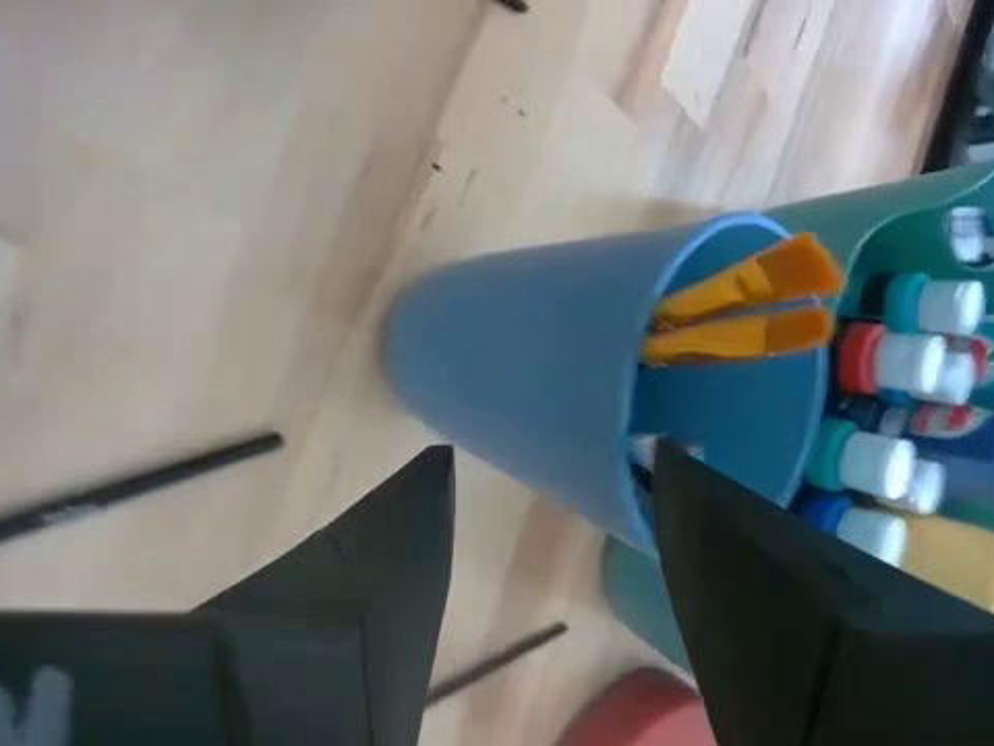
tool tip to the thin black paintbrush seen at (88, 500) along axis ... 0.064m
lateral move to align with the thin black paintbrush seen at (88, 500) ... left by 0.125m
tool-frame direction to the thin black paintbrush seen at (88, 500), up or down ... down
